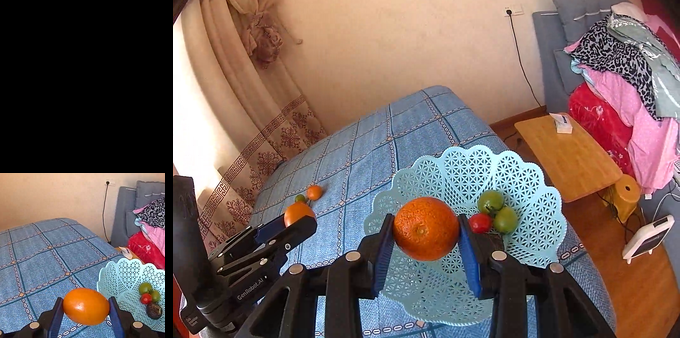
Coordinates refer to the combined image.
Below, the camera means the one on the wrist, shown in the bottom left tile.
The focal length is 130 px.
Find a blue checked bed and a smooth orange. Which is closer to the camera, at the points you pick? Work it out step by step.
Blue checked bed: pixel (28, 263), depth: about 34.4 cm
Smooth orange: pixel (86, 306), depth: about 10.4 cm
Depths: 10.4 < 34.4
Closer: smooth orange
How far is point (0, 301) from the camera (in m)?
0.247
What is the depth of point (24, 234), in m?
0.480
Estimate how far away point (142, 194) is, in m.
1.257
